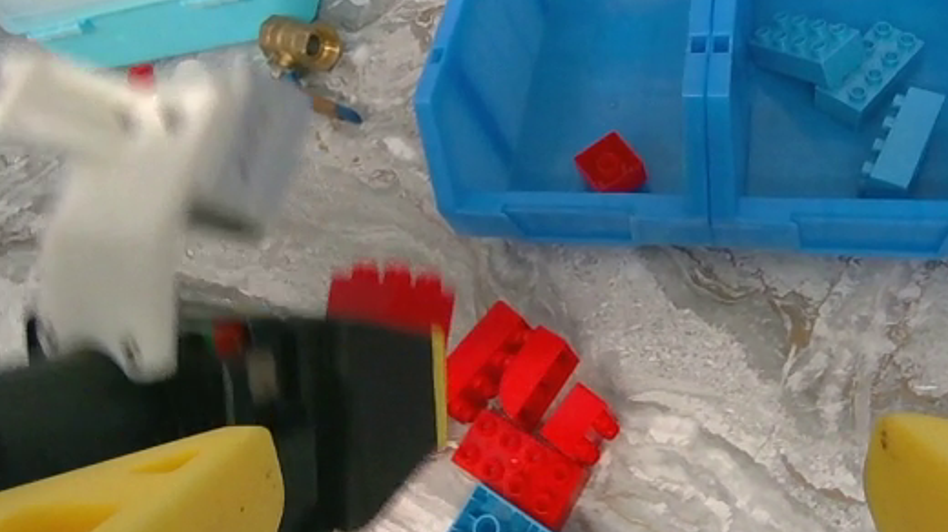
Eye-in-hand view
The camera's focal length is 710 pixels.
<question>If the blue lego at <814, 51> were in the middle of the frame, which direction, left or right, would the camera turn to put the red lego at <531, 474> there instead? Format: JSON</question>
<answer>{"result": "left"}</answer>
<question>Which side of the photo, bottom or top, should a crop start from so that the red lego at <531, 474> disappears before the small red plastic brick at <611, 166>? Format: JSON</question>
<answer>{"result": "bottom"}</answer>
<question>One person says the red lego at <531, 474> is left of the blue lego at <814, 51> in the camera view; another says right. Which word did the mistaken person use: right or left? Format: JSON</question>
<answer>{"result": "right"}</answer>
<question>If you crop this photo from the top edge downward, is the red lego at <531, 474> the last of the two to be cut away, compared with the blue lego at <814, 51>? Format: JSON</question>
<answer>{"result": "yes"}</answer>
